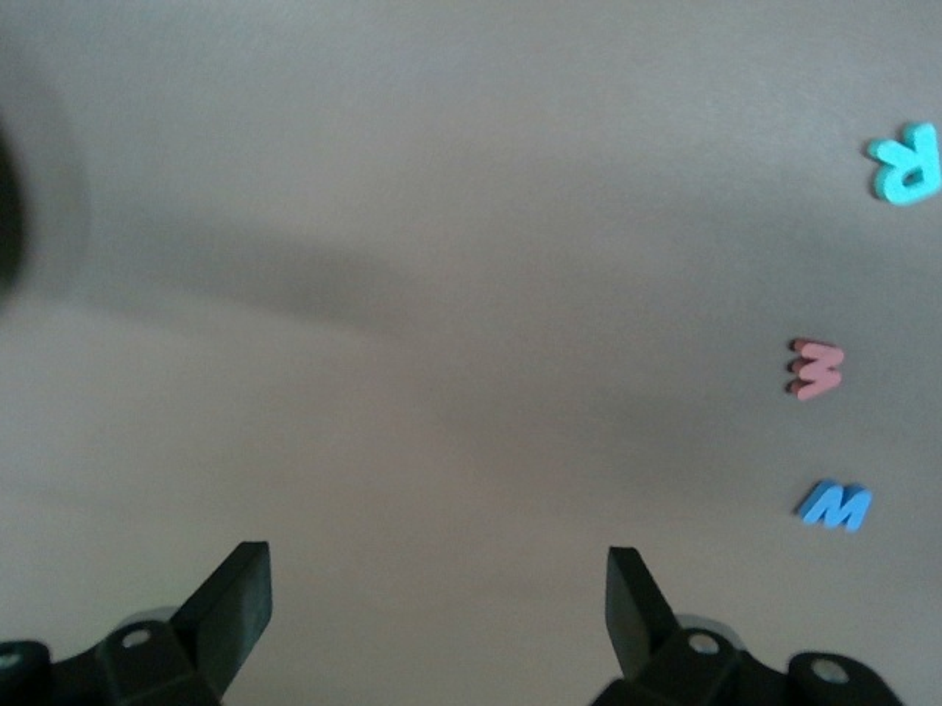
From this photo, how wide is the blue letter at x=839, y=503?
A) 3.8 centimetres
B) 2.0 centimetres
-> A) 3.8 centimetres
